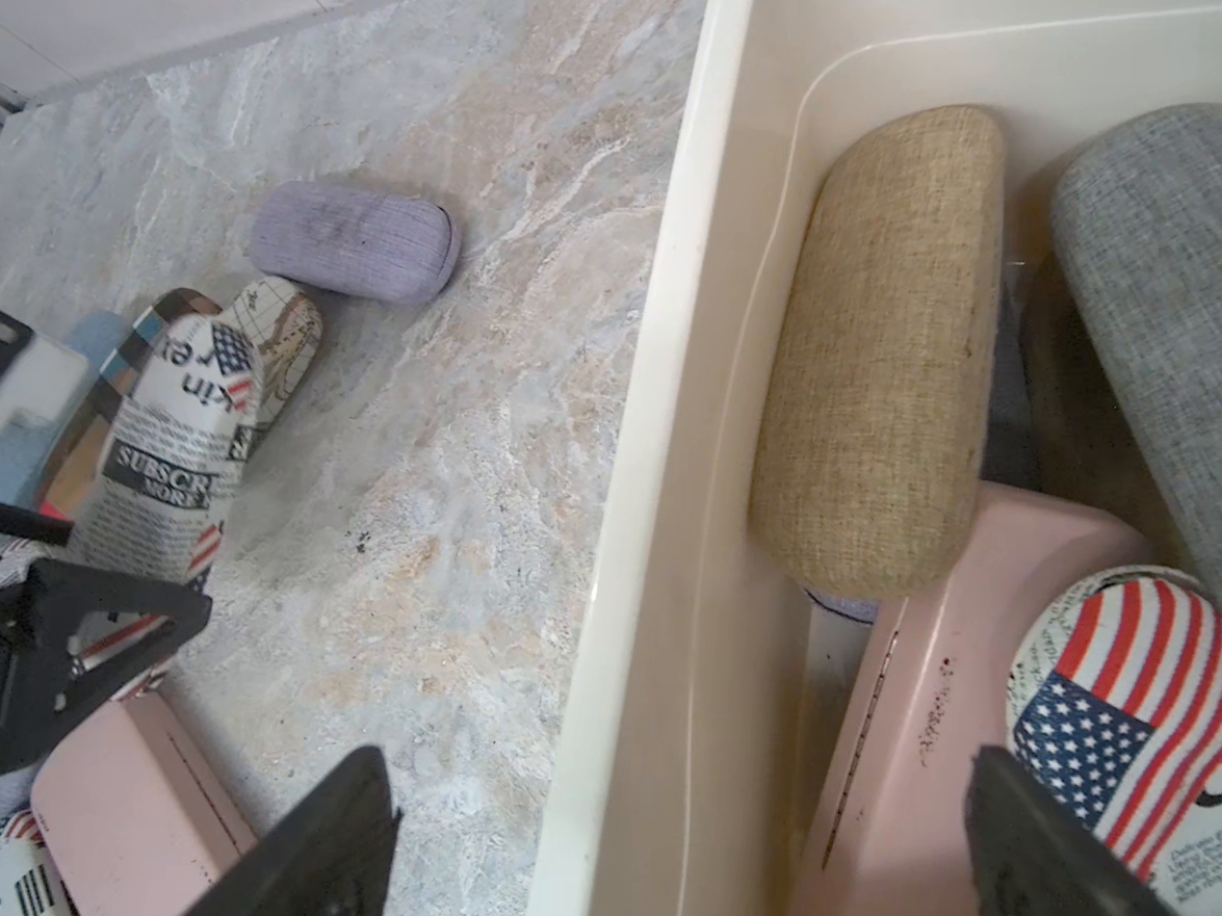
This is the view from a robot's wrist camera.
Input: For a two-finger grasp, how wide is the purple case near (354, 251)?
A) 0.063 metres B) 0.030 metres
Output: A
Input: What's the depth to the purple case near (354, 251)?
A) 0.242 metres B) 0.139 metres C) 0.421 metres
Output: C
